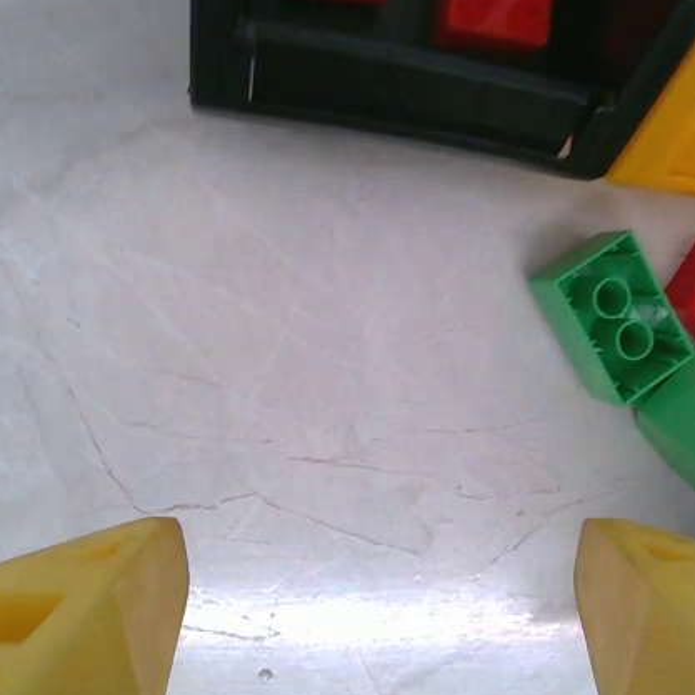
Seen in this image, does the green brick at pixel (607, 309) lie right or left of the gripper? right
Would the gripper's fingertips be past the green brick at pixel (607, 309) after a 8 cm push forward? no
